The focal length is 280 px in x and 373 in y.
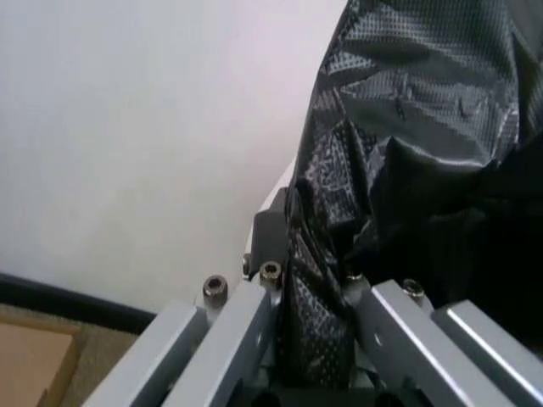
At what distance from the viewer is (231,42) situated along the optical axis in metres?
0.333

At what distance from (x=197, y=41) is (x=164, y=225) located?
219mm

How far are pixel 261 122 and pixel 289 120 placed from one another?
0.038 metres

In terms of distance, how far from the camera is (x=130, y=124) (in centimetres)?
37.1

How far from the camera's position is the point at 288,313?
9.1cm

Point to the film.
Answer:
[318,315]

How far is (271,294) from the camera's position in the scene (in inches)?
3.76

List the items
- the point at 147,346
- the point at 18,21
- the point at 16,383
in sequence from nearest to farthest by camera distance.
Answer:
the point at 147,346
the point at 18,21
the point at 16,383

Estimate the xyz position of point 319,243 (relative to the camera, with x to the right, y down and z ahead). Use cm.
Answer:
(1.6, 0.9, 8.9)

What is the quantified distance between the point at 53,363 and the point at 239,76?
419 mm

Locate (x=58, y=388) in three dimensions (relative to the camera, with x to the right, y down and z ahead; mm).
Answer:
(-320, 207, 410)

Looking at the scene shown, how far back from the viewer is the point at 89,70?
0.342m

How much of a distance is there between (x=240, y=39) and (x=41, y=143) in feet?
0.980

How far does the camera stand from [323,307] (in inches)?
3.43

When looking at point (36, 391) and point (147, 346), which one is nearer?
point (147, 346)

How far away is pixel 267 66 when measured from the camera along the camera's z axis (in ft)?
1.130

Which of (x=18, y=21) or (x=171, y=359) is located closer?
(x=171, y=359)

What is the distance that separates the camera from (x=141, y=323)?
523 mm
